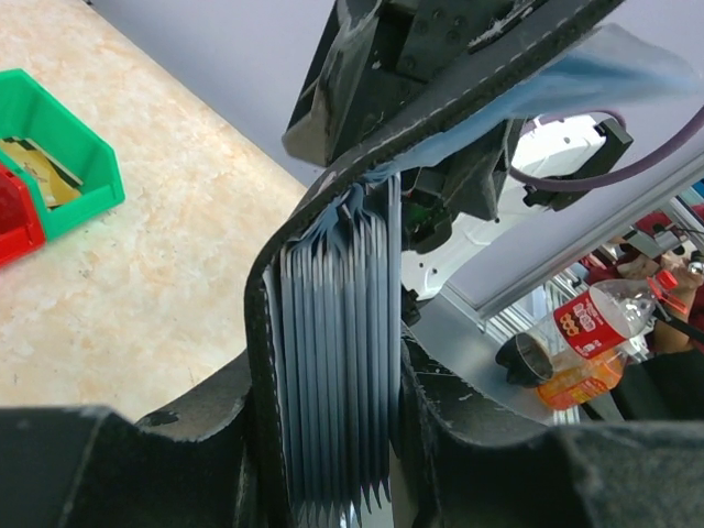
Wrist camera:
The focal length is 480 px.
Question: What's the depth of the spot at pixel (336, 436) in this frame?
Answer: 9.7 cm.

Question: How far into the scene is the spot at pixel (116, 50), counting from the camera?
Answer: 79.9 cm.

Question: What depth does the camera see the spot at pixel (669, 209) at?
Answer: 98.6 cm.

